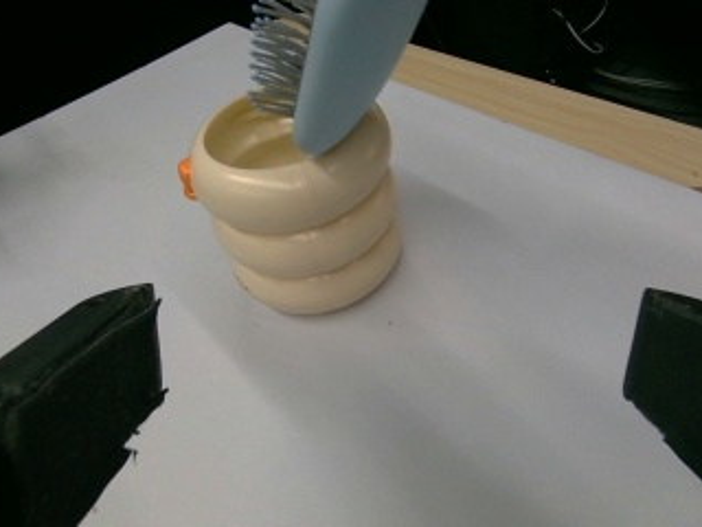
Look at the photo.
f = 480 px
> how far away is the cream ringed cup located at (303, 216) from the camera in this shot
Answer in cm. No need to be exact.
Depth: 21 cm.
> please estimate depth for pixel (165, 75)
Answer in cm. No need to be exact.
52 cm.
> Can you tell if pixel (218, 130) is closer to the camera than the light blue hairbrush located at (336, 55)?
No.
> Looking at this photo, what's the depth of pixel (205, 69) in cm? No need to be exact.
That's 52 cm.
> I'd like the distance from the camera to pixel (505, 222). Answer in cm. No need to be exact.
30 cm from the camera.
